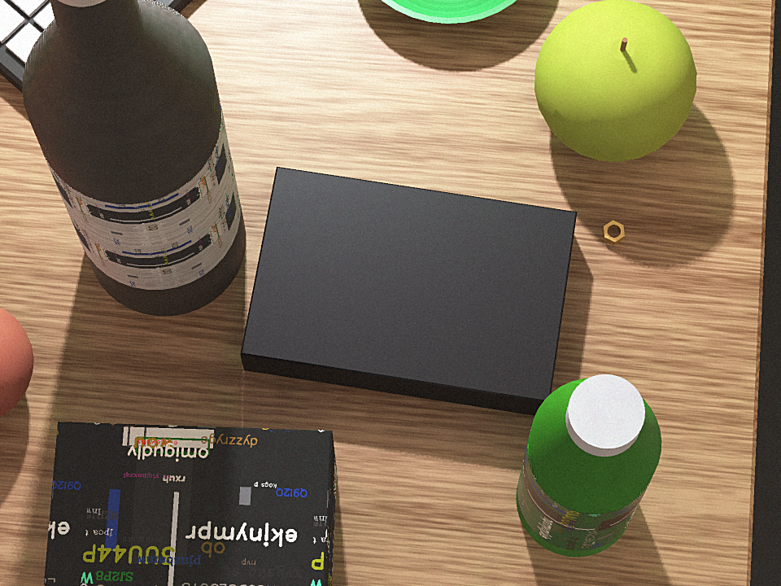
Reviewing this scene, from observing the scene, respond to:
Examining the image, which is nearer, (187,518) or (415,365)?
(187,518)

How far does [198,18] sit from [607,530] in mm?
333

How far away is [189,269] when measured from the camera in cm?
94.6

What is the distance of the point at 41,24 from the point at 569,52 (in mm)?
259

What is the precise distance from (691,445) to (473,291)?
0.407 feet

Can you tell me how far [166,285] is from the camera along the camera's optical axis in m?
0.956

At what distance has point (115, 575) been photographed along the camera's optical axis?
885 mm

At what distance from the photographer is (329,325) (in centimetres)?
96.9

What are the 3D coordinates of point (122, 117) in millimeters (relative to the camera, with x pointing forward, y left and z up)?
(801, 102, 67)

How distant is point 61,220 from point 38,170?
1.13 inches

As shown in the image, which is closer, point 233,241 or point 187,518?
point 187,518

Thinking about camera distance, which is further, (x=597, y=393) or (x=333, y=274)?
(x=333, y=274)

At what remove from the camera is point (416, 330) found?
0.968m

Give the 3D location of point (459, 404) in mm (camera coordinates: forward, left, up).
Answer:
(985, -32, -52)

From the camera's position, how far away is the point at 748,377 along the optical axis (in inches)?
38.92

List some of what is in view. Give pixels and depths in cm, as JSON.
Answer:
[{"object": "bottle", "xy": [586, 465], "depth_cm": 84.2}, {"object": "nut", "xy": [616, 226], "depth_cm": 100.9}]

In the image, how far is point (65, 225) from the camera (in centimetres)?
101.3

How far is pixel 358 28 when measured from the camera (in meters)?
1.045
